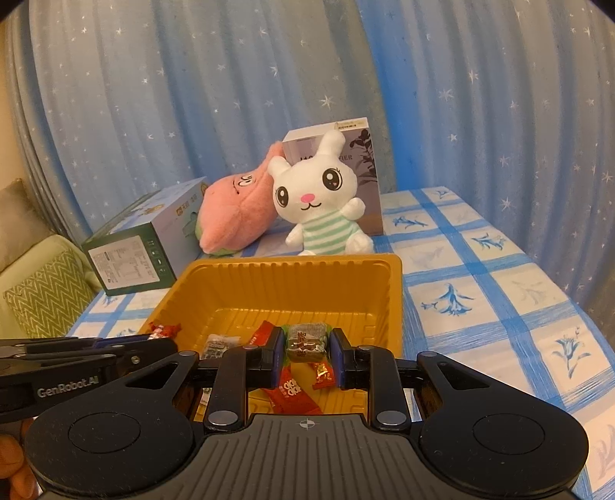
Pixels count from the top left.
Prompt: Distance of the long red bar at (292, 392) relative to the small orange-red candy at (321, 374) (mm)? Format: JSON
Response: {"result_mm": 33}

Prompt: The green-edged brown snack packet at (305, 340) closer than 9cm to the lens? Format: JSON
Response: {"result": false}

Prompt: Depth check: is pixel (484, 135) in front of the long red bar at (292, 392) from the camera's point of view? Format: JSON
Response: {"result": false}

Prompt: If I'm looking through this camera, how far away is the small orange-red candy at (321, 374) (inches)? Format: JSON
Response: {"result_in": 9.9}

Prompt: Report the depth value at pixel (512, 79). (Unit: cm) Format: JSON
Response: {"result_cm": 39.5}

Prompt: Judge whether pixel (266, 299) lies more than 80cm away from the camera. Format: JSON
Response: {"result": false}

